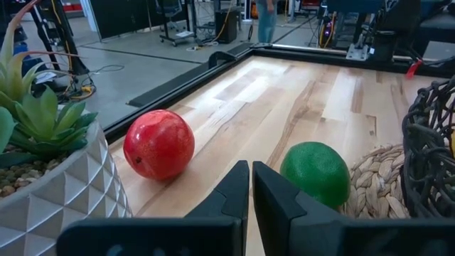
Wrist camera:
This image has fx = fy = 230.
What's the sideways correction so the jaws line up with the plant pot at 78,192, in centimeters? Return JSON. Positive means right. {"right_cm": -11.2}
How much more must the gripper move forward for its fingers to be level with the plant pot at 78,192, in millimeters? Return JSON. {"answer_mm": 33}
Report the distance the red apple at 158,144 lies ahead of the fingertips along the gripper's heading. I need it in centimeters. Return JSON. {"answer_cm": 13.1}
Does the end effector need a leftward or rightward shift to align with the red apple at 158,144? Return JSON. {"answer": "left"}
